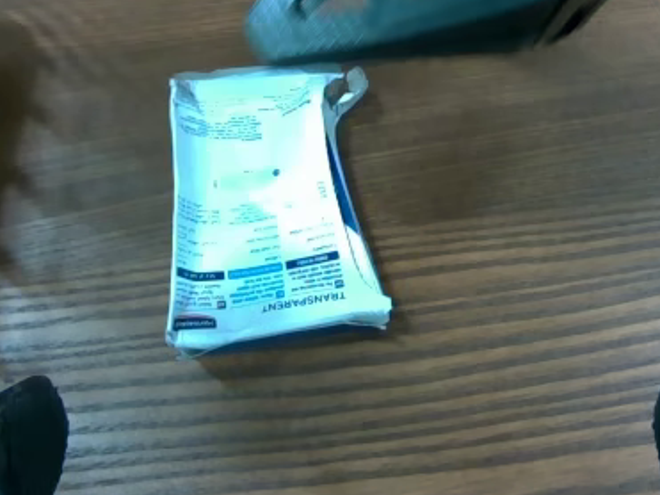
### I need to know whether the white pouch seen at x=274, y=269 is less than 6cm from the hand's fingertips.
no

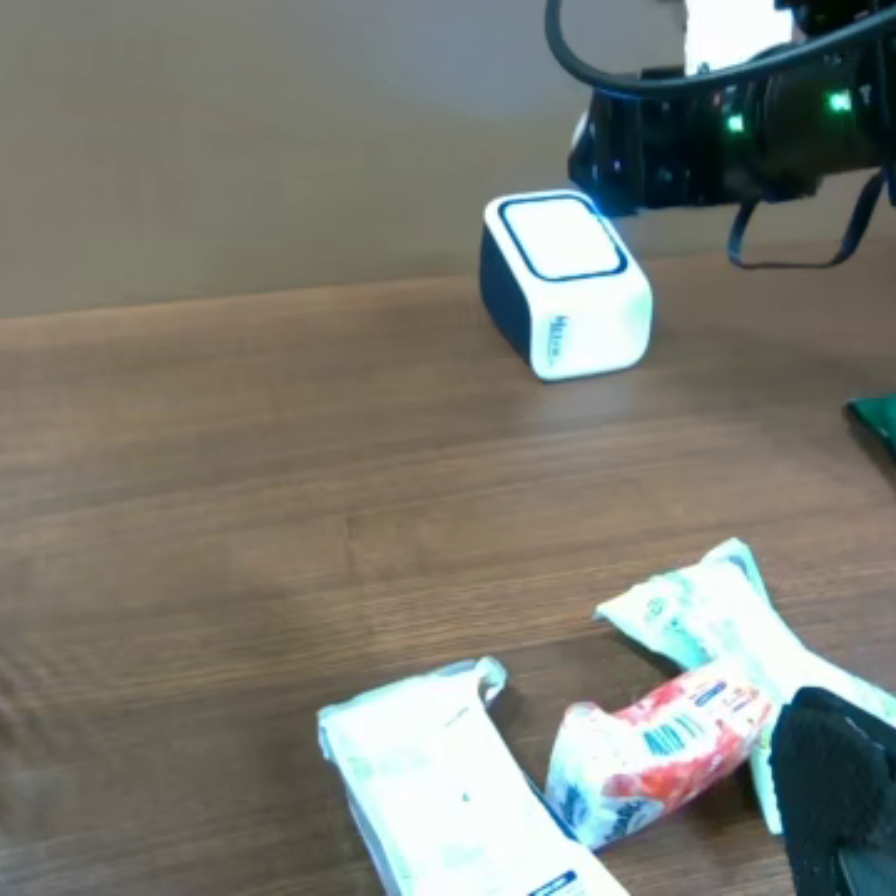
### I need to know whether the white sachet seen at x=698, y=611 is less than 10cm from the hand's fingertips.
no

